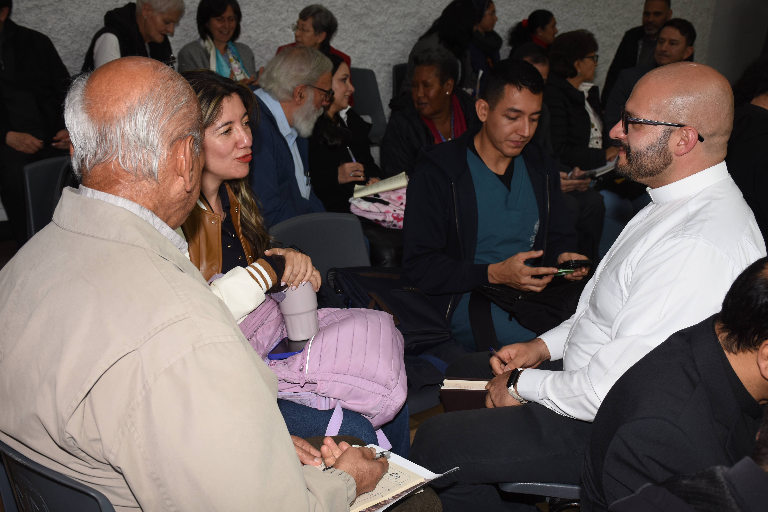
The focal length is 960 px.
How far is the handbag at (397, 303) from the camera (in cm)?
250.0
